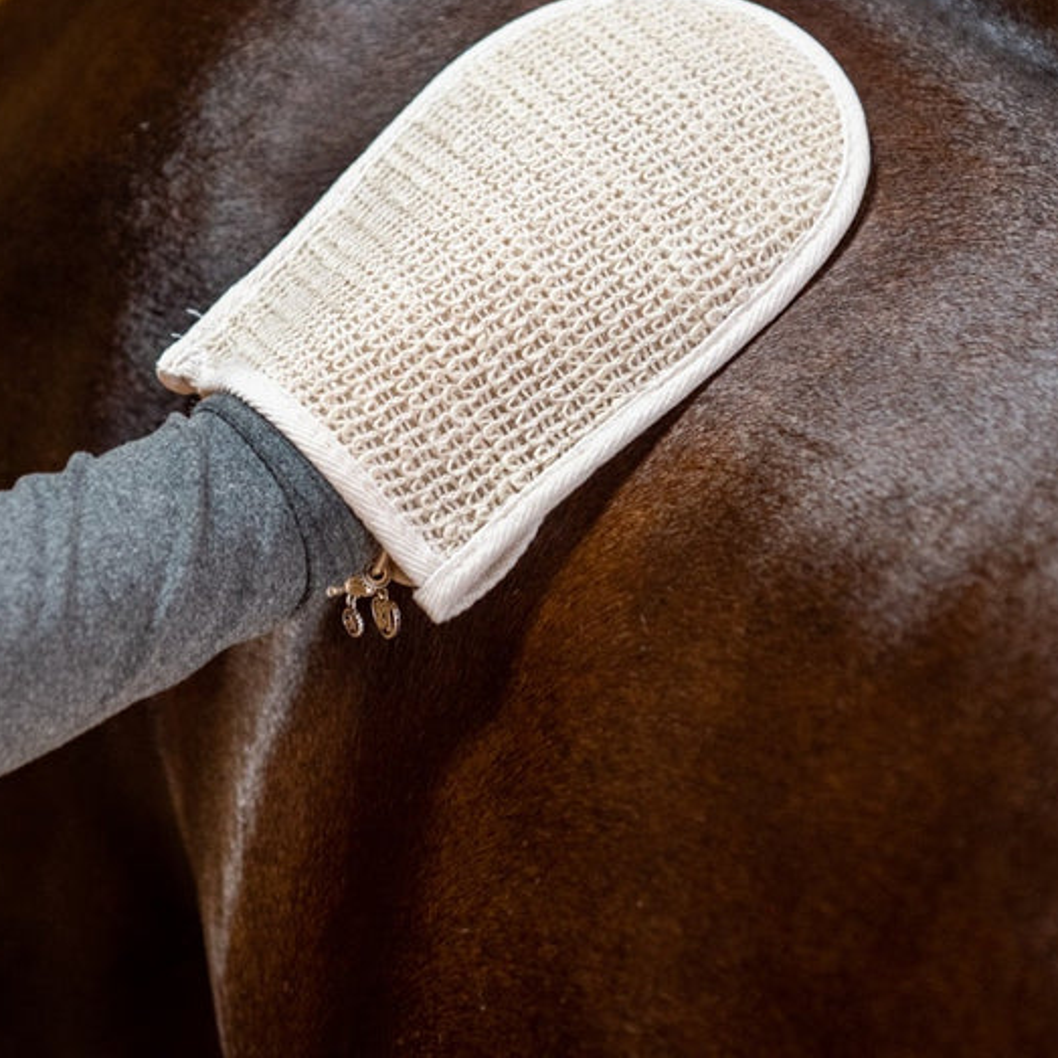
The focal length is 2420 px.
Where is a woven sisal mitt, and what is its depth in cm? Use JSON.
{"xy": [541, 266], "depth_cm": 78.5}
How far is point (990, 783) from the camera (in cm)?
70.3
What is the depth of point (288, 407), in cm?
76.0
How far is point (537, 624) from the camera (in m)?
0.80
